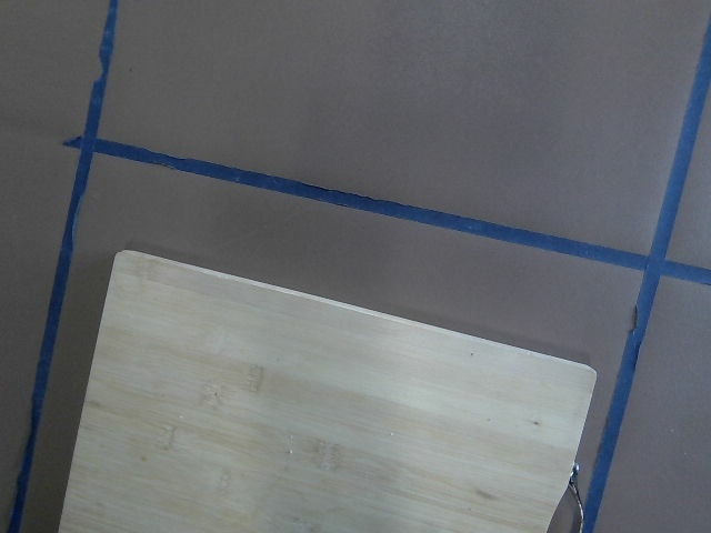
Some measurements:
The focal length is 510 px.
**Question:** What depth does the camera see point x=524, y=189 at? (in inches)
**Answer:** ~13.8 in

**Question:** How far away does point x=407, y=127 sit from the point where this was shot? (in inches)
**Answer:** ~14.0 in

**Question:** Tell me how far into the scene point x=239, y=451 sits, measured from the camera. (in inches)
**Answer:** ~14.1 in

